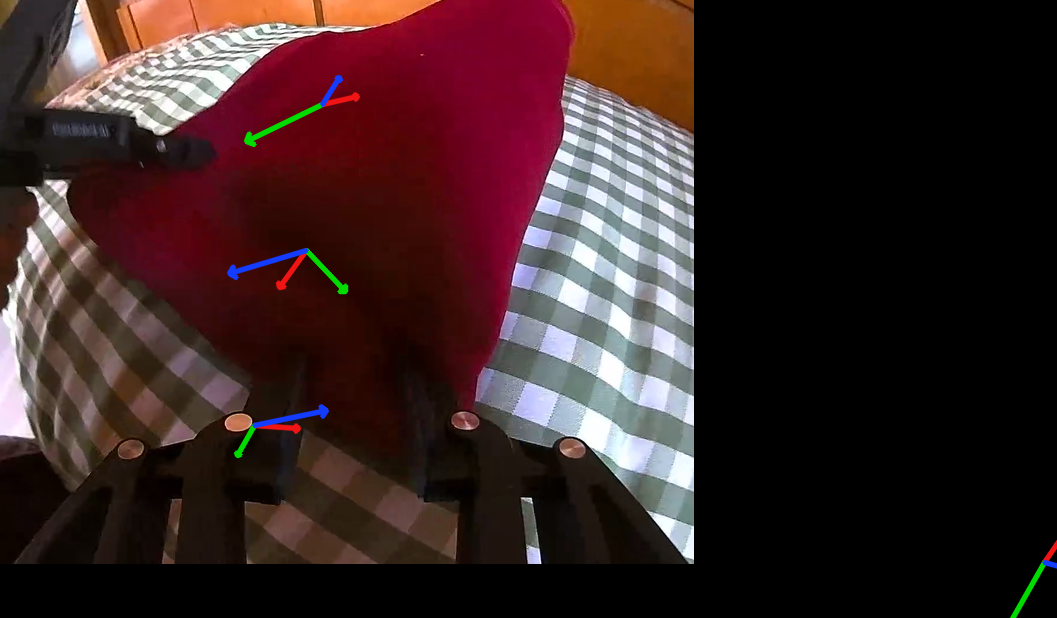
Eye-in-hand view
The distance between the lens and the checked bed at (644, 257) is 15 centimetres.
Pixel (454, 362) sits 12 centimetres from the camera.
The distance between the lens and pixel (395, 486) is 11 centimetres.
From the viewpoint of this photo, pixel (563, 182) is 19 centimetres away.
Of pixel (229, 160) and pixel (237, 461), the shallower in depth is pixel (237, 461).
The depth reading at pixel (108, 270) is 19 centimetres.
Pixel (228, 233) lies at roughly 16 centimetres from the camera.
